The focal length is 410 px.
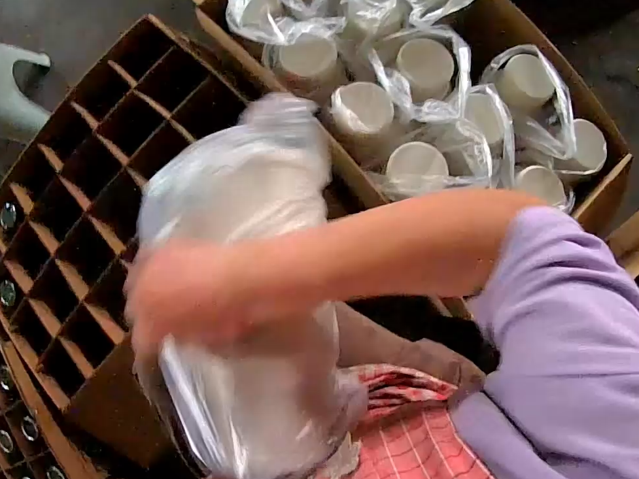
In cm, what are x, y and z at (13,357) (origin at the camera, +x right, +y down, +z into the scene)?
(-61.6, 22.2, 61.9)

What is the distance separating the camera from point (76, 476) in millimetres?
622

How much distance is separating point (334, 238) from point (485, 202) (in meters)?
0.11

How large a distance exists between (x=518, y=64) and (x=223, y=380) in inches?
25.32

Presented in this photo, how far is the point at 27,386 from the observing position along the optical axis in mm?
619

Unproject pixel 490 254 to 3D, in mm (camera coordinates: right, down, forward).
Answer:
(117, 9, 262)

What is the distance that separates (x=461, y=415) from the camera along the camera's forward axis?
0.24 m

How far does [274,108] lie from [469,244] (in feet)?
0.57

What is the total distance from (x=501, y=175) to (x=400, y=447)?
0.45 metres

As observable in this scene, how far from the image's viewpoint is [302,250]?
24.7 cm

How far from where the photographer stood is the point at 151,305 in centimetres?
25.6

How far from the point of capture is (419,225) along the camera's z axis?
0.834 feet

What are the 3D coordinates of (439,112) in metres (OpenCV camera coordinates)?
(0.167, -0.180, 0.532)

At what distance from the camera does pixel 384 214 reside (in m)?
0.26

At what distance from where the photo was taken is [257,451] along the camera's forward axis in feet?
0.90

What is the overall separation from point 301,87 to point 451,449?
54.6cm

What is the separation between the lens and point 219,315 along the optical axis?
0.26 meters
